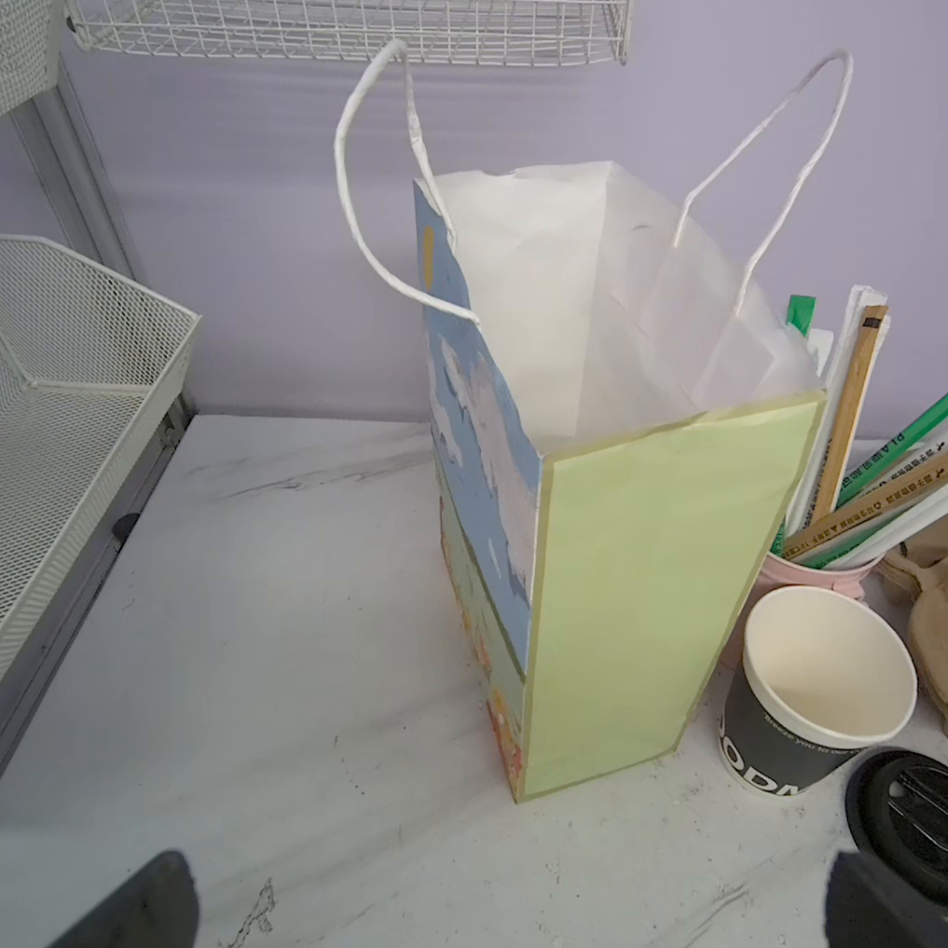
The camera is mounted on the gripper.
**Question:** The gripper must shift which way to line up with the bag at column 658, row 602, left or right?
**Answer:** Right.

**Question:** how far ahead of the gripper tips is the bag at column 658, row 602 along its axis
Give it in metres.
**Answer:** 0.169 m.

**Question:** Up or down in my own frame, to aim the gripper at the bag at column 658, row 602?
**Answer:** Down.

